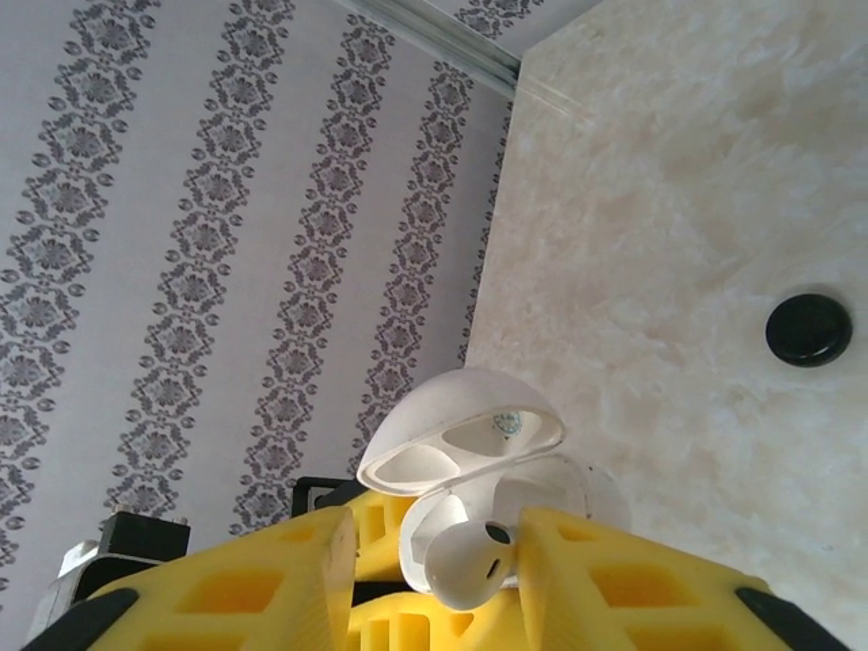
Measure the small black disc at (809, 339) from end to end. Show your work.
Real span ≈ 4.9 cm
Endpoints: (809, 293), (809, 366)
Span in the image = 366 − 293 = 73 px
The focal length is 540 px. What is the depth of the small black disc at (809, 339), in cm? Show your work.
Depth = focal length × real span / span in the image = 540 × 4.9 / 73 = 36.2 cm
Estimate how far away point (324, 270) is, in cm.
68.2
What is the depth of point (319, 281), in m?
0.68
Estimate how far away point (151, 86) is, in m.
0.58
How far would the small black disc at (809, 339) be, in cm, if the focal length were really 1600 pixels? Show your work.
Depth = focal length × real span / span in the image = 1600 × 4.9 / 73 = 107.4 cm
